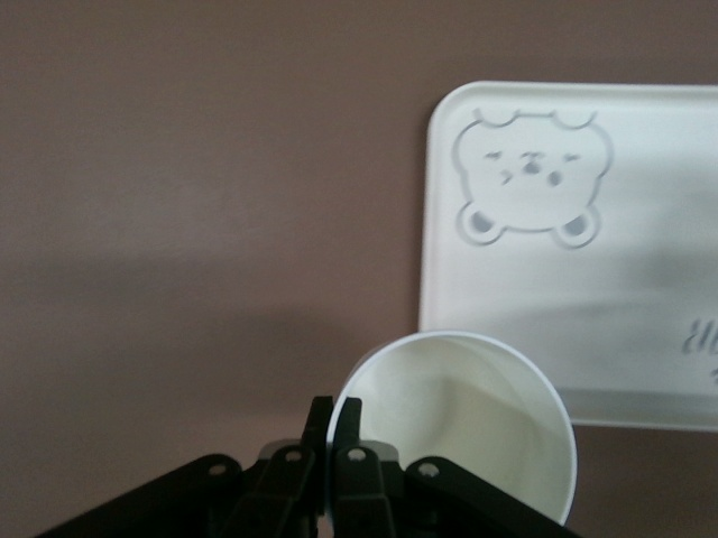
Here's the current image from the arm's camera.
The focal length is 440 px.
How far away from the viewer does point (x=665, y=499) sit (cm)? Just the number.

30.1

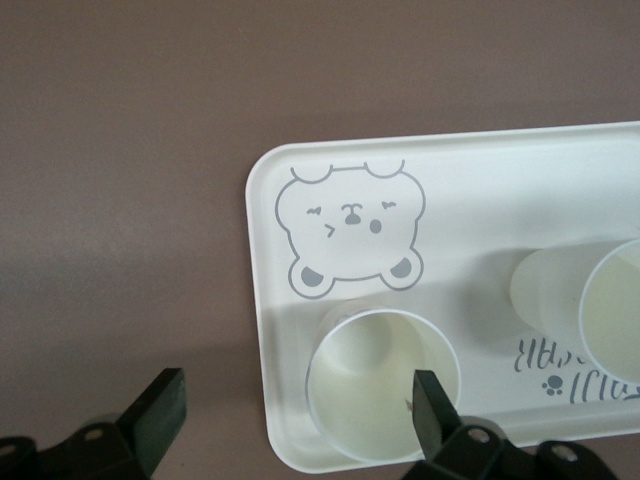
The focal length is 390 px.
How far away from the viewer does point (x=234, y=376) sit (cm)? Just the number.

26.7

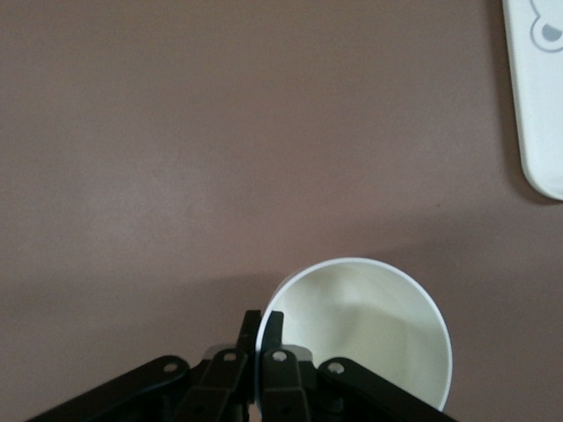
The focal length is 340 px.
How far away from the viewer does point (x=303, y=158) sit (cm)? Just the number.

27.3

